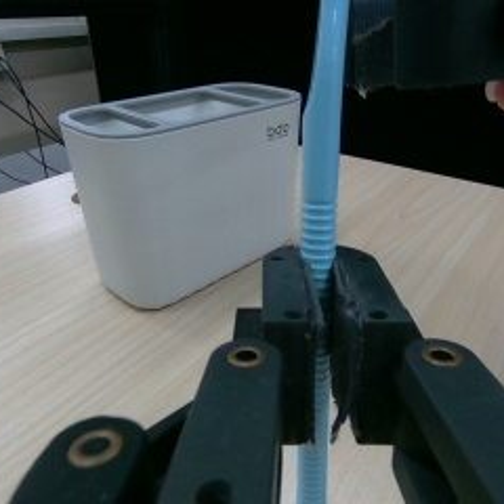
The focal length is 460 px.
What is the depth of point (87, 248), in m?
0.356
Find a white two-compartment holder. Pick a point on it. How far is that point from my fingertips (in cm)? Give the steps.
Where the fingertips would meet: pixel (318, 282), depth ~ 11.4 cm
White two-compartment holder: pixel (185, 154), depth ~ 25.1 cm
Ahead = object depth - fingertip depth = 25.1 - 11.4 = 13.7 cm
Right of the fingertips ~ -6.1 cm
Down from the fingertips ~ -6.1 cm
Total distance = sqrt(ahead**2 + right**2 + down**2) = sqrt(13.7**2 + (-6.1)**2 + (-6.1)**2) = 16.2 cm
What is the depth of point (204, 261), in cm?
29.6
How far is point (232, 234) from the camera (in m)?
0.305
